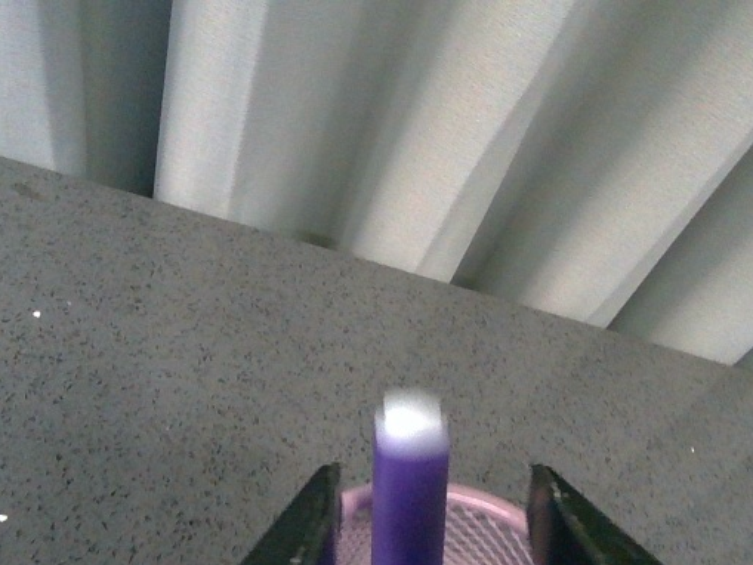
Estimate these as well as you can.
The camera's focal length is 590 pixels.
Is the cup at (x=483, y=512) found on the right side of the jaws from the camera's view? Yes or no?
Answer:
Yes
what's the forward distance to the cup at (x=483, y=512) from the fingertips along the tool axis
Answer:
Approx. 19 mm
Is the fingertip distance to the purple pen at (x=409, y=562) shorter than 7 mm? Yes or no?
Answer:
No
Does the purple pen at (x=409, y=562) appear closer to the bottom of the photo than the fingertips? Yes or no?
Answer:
Yes
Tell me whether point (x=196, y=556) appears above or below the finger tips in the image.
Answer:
Below
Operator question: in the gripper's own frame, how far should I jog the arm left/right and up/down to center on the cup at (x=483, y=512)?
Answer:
Right 15 mm / down 24 mm
